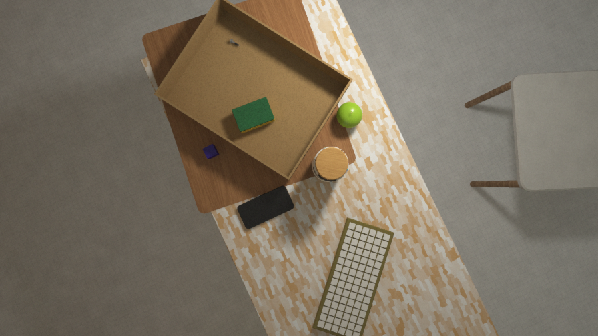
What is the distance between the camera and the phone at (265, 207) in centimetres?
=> roughly 108.5 cm
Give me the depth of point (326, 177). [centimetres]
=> roughly 95.6 cm
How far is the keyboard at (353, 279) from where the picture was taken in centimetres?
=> roughly 107.1 cm
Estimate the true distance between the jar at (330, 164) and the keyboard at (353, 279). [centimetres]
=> roughly 32.8 cm
